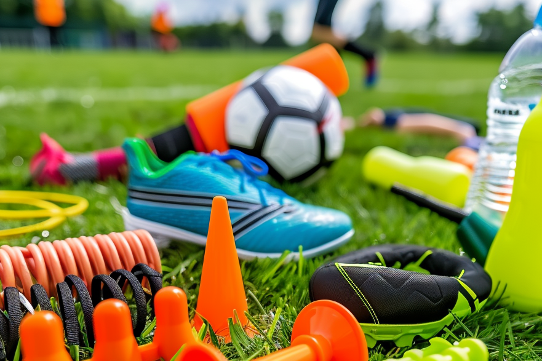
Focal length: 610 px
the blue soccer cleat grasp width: 108 mm
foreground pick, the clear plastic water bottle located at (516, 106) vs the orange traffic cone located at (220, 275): the orange traffic cone
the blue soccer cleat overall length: 250 mm
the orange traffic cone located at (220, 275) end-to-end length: 122 mm
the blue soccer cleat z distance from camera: 670 mm
